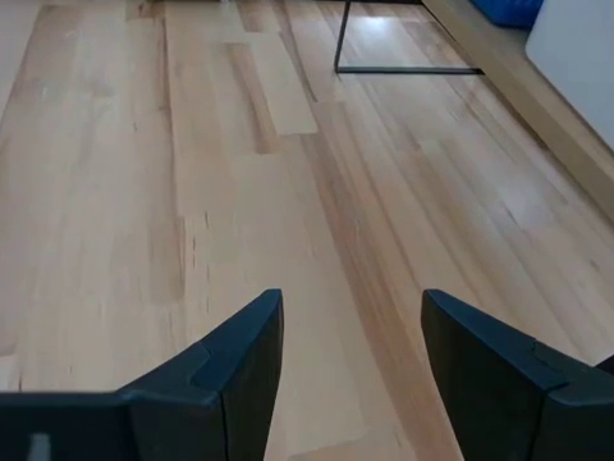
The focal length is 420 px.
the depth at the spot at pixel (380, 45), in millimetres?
Around 543 millimetres
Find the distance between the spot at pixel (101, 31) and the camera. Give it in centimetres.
Around 47.7 centimetres
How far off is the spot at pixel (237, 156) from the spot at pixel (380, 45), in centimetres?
Around 29.5 centimetres
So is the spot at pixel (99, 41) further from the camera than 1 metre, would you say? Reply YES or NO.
NO
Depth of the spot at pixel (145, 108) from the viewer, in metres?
Around 0.396 metres
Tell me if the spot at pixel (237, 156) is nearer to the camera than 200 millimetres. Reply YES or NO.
NO
